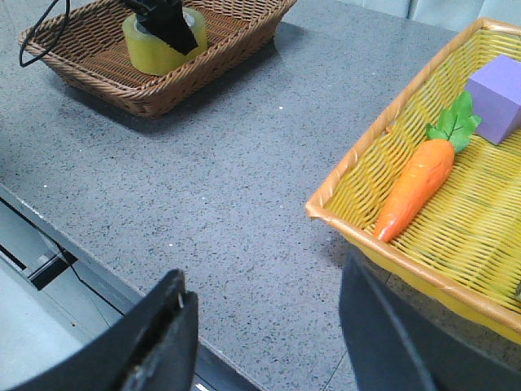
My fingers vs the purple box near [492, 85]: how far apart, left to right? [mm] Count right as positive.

+235

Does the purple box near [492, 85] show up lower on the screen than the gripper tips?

no

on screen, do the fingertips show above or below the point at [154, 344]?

above

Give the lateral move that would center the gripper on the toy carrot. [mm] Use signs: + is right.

+156

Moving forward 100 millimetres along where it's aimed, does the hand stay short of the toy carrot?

yes

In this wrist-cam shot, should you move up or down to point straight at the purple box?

up

